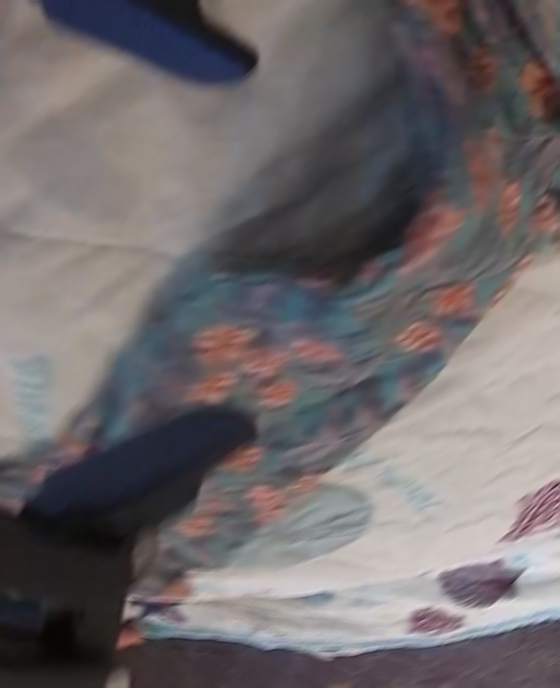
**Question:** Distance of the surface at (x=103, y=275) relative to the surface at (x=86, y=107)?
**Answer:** Approximately 6.2 centimetres.

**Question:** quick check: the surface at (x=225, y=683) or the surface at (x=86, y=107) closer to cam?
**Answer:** The surface at (x=86, y=107).

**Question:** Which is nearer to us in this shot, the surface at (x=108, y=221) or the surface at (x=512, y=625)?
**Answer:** The surface at (x=108, y=221).

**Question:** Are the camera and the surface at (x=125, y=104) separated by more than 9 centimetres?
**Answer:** Yes.

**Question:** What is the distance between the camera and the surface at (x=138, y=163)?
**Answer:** Approximately 15.6 centimetres.

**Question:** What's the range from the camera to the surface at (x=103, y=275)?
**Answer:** Approximately 18.2 centimetres.

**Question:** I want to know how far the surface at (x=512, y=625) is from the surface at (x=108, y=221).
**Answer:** Approximately 89.0 centimetres.

